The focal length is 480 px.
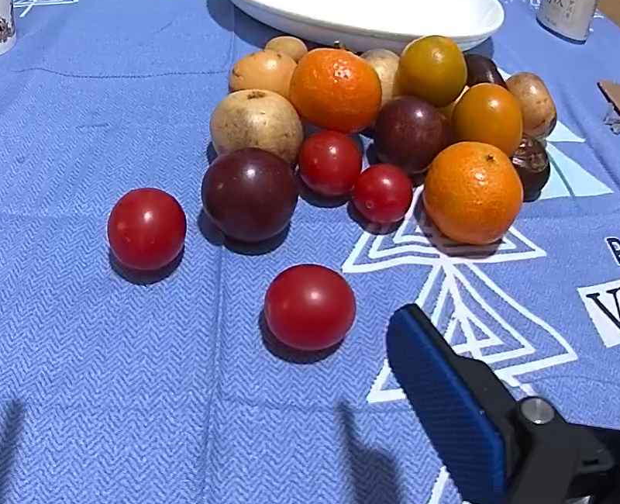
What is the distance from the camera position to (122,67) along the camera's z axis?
0.915 ft

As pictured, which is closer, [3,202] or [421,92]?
[3,202]

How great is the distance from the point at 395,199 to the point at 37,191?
169mm

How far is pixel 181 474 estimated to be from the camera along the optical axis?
0.442 feet

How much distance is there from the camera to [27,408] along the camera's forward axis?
0.444ft

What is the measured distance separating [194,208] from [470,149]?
12.8cm

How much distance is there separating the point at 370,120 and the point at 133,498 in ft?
0.618

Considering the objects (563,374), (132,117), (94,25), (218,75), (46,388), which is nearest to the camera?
(46,388)

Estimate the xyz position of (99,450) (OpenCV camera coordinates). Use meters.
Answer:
(-0.063, 0.066, 0.133)

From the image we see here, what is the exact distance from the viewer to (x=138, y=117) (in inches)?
9.70

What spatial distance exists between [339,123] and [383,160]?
0.031 metres

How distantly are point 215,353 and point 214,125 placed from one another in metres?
0.109

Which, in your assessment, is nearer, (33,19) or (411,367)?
(411,367)

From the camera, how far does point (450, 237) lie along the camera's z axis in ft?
0.692

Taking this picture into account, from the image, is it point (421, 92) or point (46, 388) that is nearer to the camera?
point (46, 388)

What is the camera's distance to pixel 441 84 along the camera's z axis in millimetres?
221

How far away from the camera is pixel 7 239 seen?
0.178 metres

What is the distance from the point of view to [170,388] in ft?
0.502

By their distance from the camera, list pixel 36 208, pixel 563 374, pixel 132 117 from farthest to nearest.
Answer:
pixel 132 117 > pixel 36 208 > pixel 563 374

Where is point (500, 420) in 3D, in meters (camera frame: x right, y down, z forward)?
(0.035, 0.030, 0.077)

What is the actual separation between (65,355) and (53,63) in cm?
22.6

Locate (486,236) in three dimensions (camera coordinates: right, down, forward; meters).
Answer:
(0.079, -0.005, 0.202)

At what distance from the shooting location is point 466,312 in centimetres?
19.3
